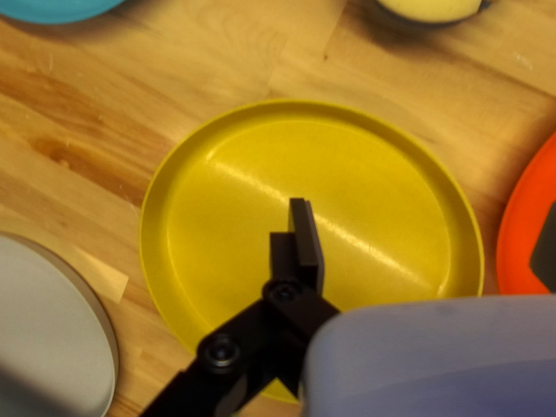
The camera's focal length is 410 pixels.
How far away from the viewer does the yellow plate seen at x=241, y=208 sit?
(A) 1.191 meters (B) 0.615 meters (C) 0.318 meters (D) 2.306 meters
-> (C)
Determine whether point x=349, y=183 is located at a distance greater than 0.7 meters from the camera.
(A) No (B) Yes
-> (A)
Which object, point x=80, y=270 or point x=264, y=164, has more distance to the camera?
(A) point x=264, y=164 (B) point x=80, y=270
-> (B)
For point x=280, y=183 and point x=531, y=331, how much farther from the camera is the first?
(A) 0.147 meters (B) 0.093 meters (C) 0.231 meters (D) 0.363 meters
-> (C)
